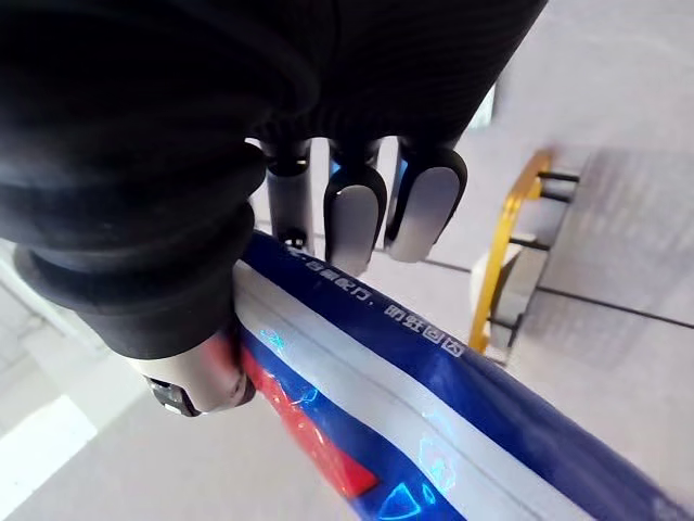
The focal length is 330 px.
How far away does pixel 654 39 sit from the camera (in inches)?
9.88

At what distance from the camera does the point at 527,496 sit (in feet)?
0.22

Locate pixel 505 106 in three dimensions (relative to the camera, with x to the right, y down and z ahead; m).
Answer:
(0.180, -0.177, 0.350)

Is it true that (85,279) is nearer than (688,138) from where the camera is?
Yes

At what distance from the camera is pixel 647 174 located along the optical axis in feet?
1.02

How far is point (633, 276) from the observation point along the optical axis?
14.97 inches

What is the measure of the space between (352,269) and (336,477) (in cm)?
6.4

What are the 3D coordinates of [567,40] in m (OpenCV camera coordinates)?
(0.203, -0.204, 0.286)

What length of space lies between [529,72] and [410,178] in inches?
12.79

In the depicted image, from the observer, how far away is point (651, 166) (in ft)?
1.00

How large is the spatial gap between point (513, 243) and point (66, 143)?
1.162 ft

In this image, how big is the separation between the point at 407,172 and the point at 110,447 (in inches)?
39.55

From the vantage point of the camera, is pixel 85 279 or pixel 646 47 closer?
pixel 85 279

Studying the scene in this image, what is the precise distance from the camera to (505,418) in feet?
0.24

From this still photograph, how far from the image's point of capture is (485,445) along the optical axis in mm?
71

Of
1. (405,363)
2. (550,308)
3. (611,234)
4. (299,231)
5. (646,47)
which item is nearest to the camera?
(405,363)

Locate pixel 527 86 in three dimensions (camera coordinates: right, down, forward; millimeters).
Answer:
(190, -186, 327)

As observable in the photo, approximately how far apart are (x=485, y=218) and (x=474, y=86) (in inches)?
16.51

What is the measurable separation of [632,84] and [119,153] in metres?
0.40

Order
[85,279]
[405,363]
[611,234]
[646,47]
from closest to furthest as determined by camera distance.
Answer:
[85,279] → [405,363] → [646,47] → [611,234]

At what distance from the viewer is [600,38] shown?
0.893 feet

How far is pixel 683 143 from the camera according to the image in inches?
11.04
